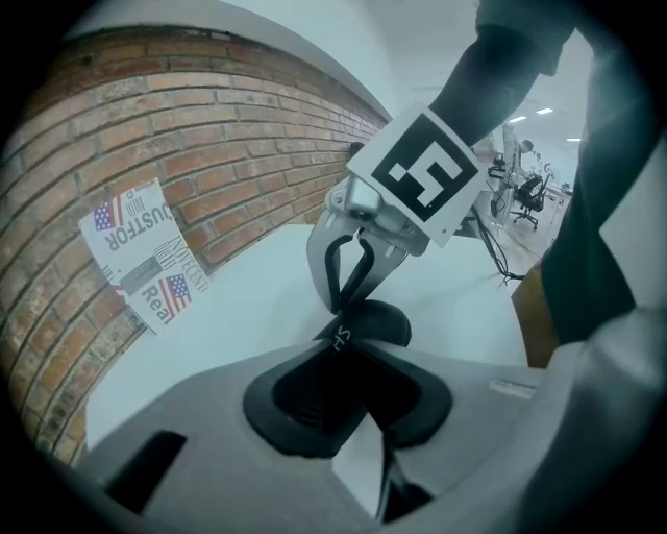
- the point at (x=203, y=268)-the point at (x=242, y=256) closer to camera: point at (x=203, y=268)
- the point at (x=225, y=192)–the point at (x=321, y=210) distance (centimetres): 45.6
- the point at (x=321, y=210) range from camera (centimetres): 73.9
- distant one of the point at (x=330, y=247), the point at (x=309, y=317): point at (x=309, y=317)
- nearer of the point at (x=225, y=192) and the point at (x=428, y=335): point at (x=428, y=335)
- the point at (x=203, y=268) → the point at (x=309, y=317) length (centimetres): 32.9
